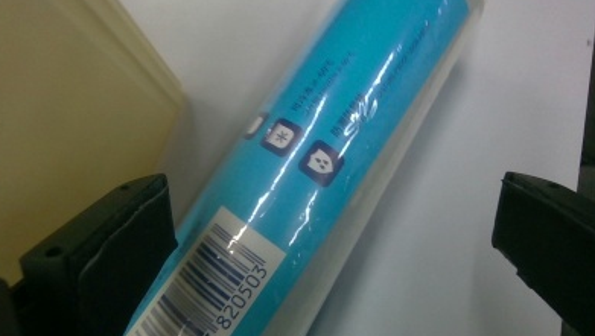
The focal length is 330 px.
- How far away from the viewer does point (x=439, y=67) sit in mm?
= 129
- Depth estimate for the blue roll at (x=312, y=163), please. Measure in mm.
= 107
- Give me the range from the camera to point (x=469, y=300). Measure in mm.
= 145
